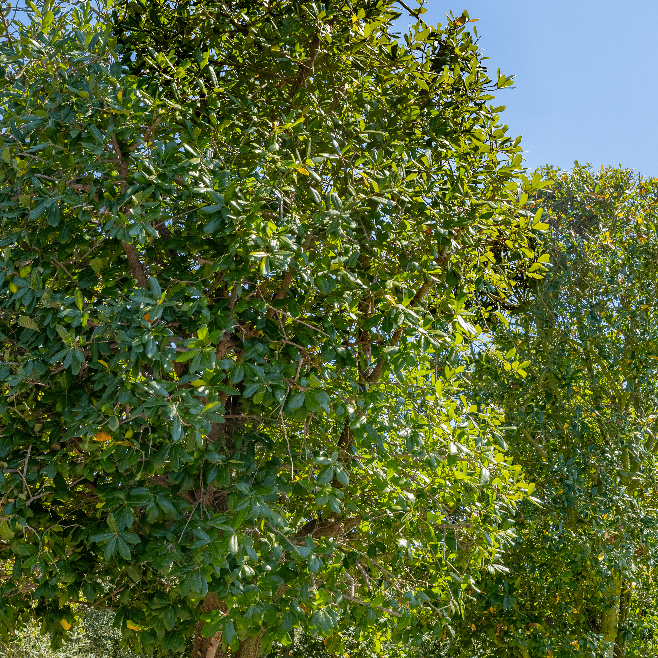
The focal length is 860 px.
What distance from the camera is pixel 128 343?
5.90 meters

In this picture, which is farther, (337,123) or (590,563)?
(590,563)

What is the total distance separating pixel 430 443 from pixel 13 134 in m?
3.95

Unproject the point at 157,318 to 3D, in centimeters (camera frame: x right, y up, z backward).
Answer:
(-118, 6, -606)

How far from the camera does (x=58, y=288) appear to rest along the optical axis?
22.4 feet

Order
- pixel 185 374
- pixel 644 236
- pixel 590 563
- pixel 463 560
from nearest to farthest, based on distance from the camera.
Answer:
pixel 185 374, pixel 463 560, pixel 590 563, pixel 644 236

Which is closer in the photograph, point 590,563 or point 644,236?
point 590,563

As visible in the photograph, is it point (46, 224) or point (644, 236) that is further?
point (644, 236)

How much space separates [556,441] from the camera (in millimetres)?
11188

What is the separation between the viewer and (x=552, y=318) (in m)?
12.0

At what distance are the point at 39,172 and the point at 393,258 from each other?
2.85m

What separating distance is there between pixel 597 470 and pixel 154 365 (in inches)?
265

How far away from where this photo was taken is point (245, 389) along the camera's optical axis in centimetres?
636

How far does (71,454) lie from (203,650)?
2.78 metres

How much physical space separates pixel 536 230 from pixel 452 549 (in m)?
3.03

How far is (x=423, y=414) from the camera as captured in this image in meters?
7.13

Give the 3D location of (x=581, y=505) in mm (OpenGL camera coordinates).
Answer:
(3108, -2166, -10269)

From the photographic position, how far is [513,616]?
1074 cm

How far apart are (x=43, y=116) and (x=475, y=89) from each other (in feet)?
11.9

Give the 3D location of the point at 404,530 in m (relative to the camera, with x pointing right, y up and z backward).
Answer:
(0.61, -1.65, -6.92)

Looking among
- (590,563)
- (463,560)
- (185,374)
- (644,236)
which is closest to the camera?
(185,374)

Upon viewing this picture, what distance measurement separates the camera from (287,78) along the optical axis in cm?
780

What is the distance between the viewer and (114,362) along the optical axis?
5.94 meters
